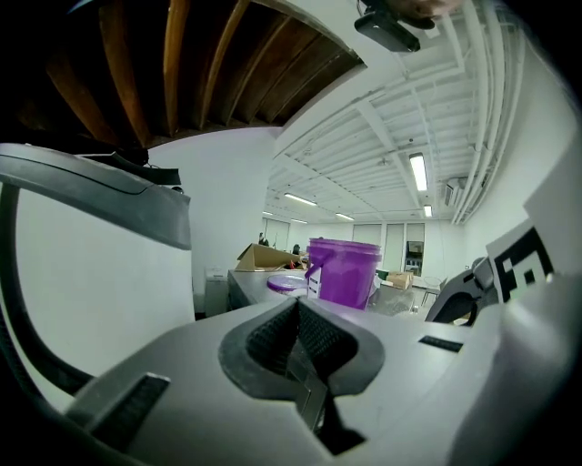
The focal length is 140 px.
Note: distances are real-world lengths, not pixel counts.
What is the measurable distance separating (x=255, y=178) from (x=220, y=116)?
749 millimetres

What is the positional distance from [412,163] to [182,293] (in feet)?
7.831

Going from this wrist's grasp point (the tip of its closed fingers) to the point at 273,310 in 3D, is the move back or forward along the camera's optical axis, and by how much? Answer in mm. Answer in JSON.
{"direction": "back", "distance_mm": 30}

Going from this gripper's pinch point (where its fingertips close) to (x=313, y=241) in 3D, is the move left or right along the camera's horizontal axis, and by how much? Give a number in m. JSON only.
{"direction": "right", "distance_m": 0.031}

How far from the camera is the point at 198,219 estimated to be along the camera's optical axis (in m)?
1.137

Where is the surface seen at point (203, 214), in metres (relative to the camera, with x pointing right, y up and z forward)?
(-0.865, 0.160, 1.163)

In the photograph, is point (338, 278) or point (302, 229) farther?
point (302, 229)

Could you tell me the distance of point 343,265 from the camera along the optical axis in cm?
22.8

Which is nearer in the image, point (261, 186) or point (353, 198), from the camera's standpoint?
point (261, 186)

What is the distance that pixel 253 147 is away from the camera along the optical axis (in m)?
1.421

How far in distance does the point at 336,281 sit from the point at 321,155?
2511 millimetres

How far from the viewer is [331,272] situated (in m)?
0.236

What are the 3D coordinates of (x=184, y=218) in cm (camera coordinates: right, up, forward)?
(-20.9, 2.3, 21.9)

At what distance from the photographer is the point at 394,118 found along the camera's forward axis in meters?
1.166

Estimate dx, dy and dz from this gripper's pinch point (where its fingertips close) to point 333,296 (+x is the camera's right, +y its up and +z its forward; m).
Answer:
(0.063, -0.065, 0.122)

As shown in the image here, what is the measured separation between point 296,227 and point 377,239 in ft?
10.479

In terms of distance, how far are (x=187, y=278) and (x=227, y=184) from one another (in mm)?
1307

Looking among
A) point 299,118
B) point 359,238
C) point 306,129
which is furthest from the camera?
point 359,238

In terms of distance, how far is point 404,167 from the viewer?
178.4 cm

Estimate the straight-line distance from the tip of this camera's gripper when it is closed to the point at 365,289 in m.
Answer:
0.187

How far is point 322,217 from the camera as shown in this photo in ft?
17.046

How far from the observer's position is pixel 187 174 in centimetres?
102.4

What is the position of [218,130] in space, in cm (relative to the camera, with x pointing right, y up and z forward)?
(-76.2, 101.7, 110.0)

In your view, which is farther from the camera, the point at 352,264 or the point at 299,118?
the point at 299,118

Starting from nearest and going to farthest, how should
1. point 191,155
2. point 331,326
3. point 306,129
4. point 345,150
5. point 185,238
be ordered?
1. point 331,326
2. point 185,238
3. point 191,155
4. point 306,129
5. point 345,150

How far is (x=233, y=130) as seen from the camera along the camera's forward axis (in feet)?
4.006

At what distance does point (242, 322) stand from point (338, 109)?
1703mm
